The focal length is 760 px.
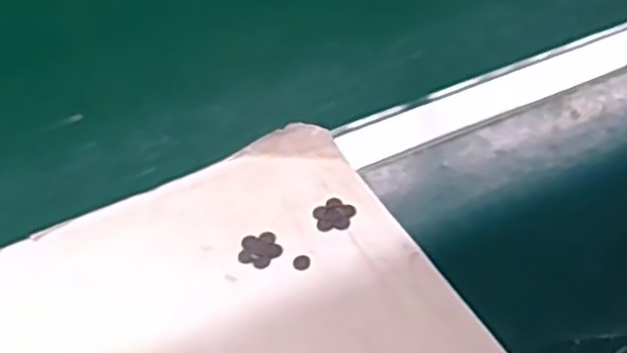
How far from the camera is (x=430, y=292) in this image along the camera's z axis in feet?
1.408

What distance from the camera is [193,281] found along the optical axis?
0.461 m

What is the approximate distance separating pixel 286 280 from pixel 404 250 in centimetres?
7.3

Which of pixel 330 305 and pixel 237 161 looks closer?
pixel 330 305

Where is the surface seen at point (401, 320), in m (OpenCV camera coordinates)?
(0.049, 0.080, 0.420)

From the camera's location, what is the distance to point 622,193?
0.543m

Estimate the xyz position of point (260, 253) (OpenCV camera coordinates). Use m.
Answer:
(-0.032, 0.047, 0.474)

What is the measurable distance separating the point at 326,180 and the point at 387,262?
0.080 m

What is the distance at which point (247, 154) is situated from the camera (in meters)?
0.535

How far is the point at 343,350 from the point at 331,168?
142 millimetres

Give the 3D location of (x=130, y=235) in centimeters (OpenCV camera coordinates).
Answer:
(-11.5, 3.7, 49.5)

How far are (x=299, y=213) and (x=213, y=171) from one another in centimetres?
7.7

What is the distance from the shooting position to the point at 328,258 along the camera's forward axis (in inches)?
18.27

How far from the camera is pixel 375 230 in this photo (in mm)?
475

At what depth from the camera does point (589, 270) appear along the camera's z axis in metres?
0.552

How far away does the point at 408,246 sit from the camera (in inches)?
18.22

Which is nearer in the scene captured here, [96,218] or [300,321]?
[300,321]

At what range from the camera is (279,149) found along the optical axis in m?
0.533

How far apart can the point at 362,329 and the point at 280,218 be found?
0.102 metres

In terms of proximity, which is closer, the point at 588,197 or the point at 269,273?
the point at 269,273

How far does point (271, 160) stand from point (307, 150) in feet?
0.083
